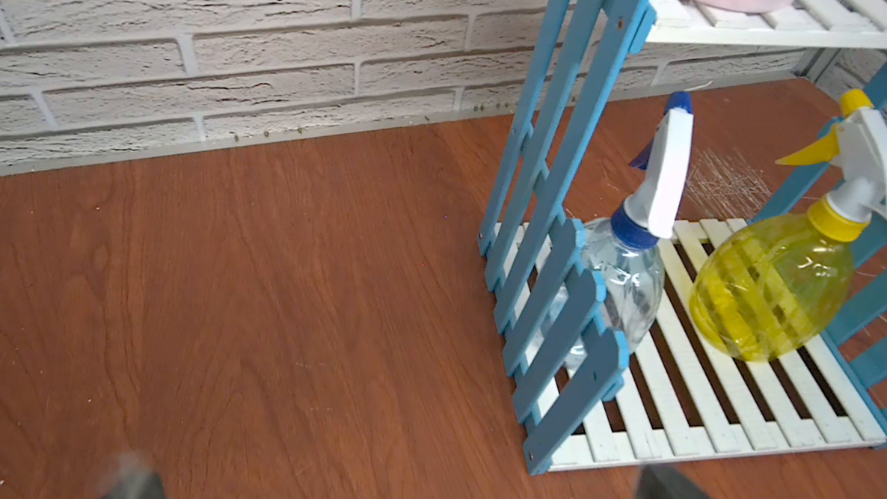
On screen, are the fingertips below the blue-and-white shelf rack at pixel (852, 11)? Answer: Yes.
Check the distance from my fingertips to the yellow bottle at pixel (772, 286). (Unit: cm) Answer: Roughly 40.4 cm.
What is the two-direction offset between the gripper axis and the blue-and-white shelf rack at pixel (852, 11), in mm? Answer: Right by 242 mm and up by 52 mm.
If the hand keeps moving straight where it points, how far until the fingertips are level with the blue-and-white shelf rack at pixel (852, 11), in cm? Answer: Roughly 22.4 cm.
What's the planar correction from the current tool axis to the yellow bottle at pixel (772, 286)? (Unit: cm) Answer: Right by 28.2 cm and down by 13.9 cm.
